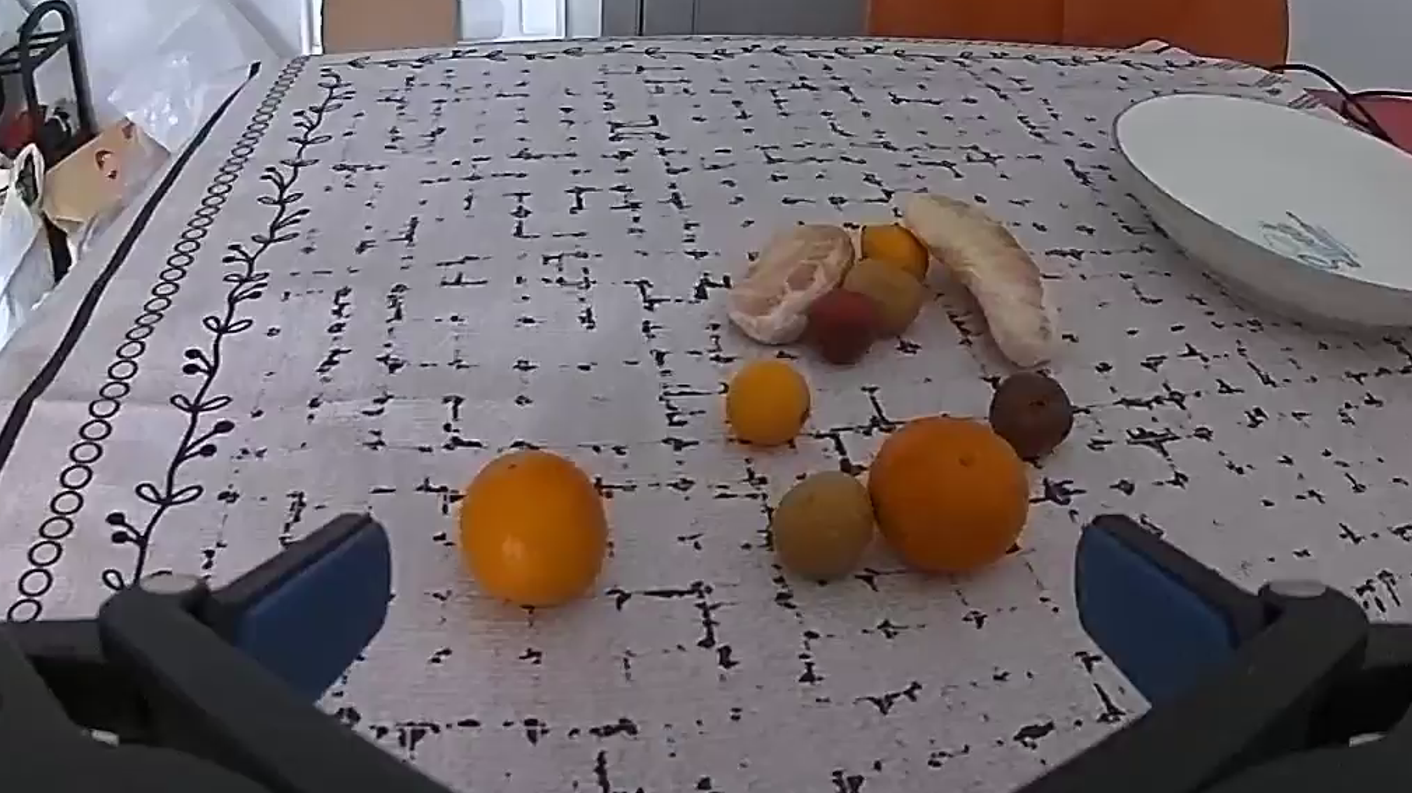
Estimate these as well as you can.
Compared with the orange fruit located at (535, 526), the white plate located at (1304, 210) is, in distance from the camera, farther.
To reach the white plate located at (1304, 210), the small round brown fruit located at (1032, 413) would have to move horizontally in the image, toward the right.
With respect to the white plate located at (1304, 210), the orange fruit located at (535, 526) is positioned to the left in the frame.
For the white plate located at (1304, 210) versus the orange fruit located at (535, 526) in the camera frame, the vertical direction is up.
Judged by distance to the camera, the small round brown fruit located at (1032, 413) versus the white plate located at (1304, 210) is closer.
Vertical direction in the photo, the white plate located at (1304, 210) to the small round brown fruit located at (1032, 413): down.
